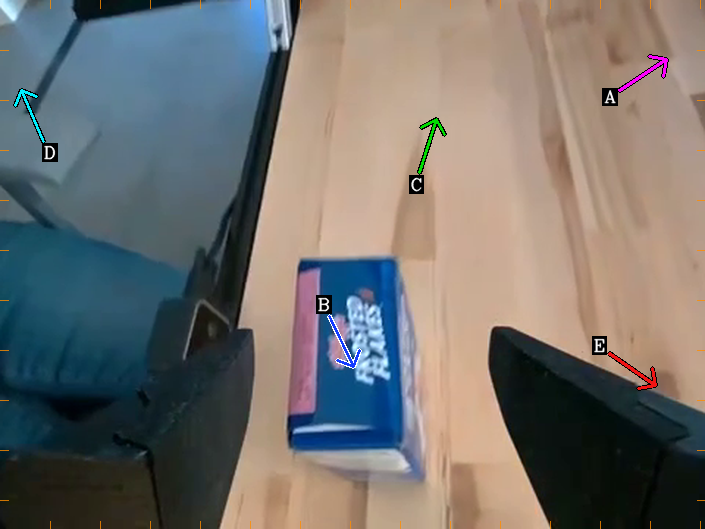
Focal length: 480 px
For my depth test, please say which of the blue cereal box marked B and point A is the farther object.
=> Point A.
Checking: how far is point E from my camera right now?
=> Close to 10.3 inches.
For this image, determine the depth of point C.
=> 15.2 inches.
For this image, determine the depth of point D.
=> Maybe 76.0 inches.
